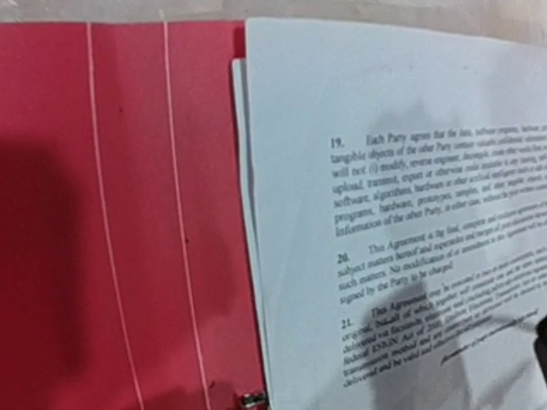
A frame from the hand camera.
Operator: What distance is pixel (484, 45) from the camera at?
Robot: approximately 174 millimetres
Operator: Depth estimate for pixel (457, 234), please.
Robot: approximately 174 millimetres
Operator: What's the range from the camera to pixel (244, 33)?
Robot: approximately 127 millimetres
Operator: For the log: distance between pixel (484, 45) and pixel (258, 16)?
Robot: approximately 98 millimetres
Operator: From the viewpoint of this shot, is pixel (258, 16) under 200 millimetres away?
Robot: yes
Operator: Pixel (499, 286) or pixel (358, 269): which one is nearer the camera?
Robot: pixel (358, 269)
